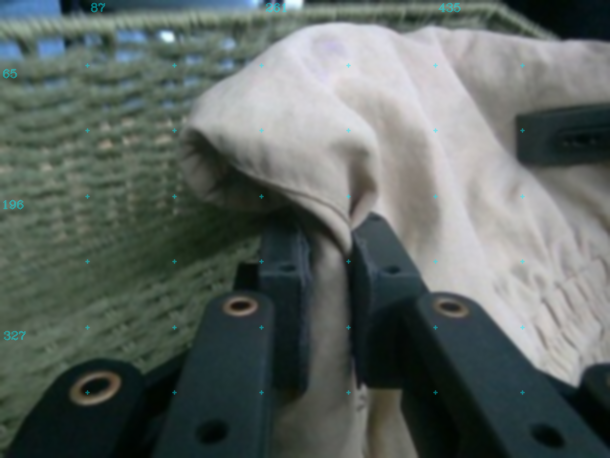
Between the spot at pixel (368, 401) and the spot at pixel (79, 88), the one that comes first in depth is the spot at pixel (368, 401).
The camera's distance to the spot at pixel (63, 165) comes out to 17 cm.
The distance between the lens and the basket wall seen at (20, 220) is 17 cm.
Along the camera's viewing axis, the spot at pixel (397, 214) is 13 cm out.
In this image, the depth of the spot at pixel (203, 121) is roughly 10 cm.
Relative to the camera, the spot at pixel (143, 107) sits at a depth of 17 cm.
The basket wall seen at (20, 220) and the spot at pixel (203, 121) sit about 12 cm from each other.
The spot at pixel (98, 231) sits 21 cm from the camera.
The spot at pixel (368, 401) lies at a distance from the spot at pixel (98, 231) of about 17 cm.
